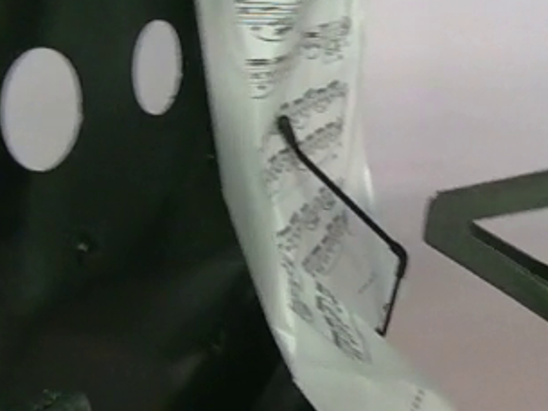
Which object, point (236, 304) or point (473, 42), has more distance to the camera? point (473, 42)
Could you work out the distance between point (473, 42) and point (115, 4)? 47.3 cm
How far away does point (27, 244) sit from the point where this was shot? 13.7 cm
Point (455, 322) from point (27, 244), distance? 60.8 cm
